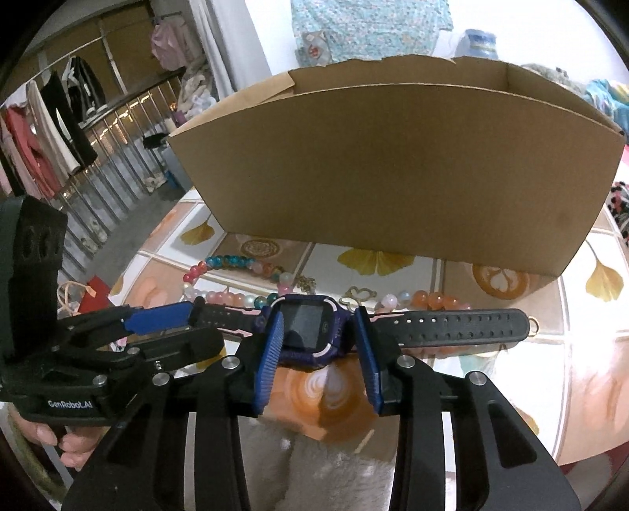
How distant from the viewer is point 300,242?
0.194 meters

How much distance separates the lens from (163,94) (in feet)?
5.694

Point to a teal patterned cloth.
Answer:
[369, 28]

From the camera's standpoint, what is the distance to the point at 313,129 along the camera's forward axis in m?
0.106

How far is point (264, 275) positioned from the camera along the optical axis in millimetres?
182

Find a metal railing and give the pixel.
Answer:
[105, 165]

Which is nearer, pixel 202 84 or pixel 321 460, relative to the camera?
pixel 321 460

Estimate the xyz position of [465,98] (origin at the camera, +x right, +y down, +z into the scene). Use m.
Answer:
(0.055, -0.061, 0.066)

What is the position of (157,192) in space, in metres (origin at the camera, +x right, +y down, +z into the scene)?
(-1.549, -0.620, 1.843)

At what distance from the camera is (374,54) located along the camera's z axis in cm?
146.3

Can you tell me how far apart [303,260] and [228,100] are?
0.598ft

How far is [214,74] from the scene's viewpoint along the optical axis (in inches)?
51.83

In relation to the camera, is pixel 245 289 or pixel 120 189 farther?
pixel 120 189

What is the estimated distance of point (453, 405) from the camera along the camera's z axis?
0.062 meters

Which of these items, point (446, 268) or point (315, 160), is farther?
point (446, 268)

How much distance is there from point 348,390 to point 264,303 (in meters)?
0.077

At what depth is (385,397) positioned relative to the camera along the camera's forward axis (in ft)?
0.211

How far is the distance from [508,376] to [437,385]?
7.4cm

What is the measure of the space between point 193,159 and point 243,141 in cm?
6.1
